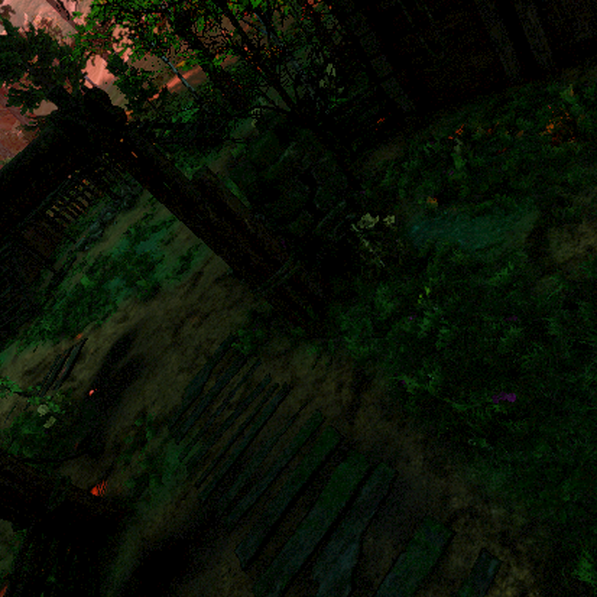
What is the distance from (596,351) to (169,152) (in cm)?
1644

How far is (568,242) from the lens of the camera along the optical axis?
13.7 feet

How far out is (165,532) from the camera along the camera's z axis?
547 cm

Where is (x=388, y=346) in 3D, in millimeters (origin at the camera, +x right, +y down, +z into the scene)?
(915, 473, 4676)

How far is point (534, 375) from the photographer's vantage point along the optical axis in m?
3.62

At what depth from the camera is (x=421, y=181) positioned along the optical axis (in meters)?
6.56

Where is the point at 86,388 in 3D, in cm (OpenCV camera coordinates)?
(-407, 170, 940)

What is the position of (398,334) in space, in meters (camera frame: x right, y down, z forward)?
(1.02, 0.36, 4.67)

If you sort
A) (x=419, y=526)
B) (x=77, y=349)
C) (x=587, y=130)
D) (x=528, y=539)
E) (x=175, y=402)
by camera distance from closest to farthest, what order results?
1. (x=528, y=539)
2. (x=419, y=526)
3. (x=587, y=130)
4. (x=175, y=402)
5. (x=77, y=349)

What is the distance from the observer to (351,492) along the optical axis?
418 cm

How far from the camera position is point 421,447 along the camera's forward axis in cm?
403

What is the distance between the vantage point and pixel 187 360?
7638 millimetres

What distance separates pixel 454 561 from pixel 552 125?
16.0 feet

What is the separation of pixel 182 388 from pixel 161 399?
464 mm

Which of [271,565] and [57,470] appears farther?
[57,470]

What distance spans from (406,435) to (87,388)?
7.23m

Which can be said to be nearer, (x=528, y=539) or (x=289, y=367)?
(x=528, y=539)

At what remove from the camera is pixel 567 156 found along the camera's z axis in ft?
15.8

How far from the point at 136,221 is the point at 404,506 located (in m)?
13.2

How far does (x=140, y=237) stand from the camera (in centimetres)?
1385

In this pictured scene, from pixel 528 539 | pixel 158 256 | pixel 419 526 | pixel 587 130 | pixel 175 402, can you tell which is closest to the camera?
pixel 528 539

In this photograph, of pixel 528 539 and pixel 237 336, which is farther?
pixel 237 336

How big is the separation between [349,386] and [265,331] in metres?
1.96
